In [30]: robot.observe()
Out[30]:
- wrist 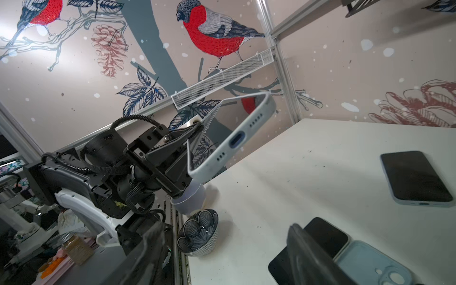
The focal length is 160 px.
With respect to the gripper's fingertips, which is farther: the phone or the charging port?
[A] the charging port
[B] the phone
B
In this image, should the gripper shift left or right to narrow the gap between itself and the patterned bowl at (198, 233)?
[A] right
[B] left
B
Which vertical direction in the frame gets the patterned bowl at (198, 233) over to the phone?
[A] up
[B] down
A
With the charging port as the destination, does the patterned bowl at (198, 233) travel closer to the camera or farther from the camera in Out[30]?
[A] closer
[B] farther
A
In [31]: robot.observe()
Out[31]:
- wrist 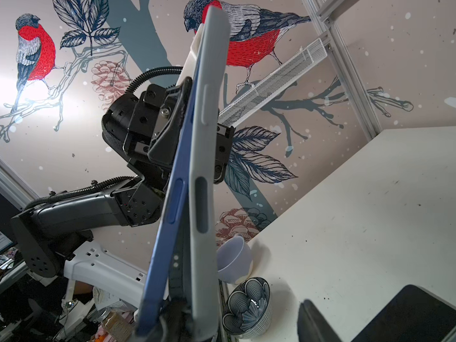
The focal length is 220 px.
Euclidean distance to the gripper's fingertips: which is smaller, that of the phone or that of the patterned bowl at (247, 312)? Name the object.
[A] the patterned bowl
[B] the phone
B
